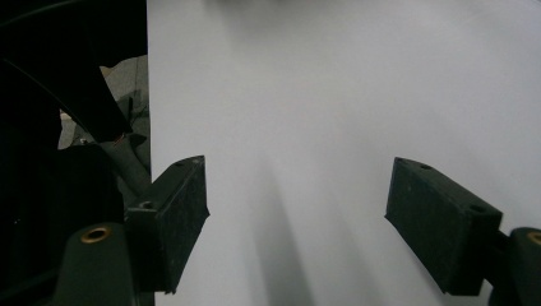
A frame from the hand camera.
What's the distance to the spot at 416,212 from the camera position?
About 3.3 in.
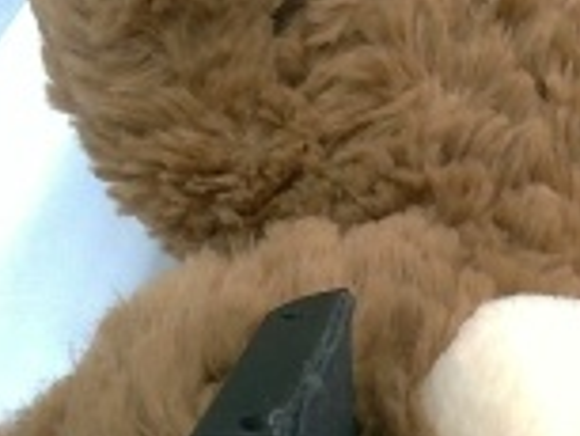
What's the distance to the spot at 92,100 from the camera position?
About 6.8 in.
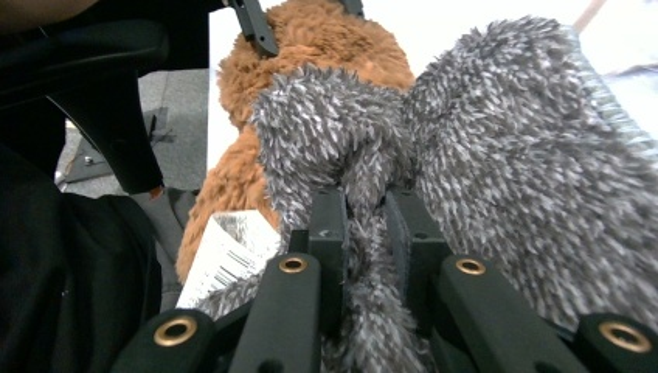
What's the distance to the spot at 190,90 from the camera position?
About 59.9 in.
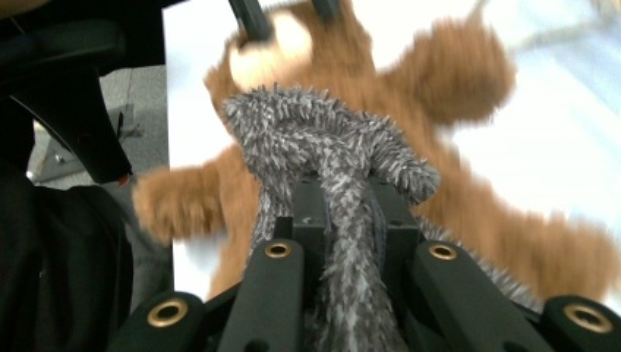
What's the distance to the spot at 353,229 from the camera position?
About 3.2 in.
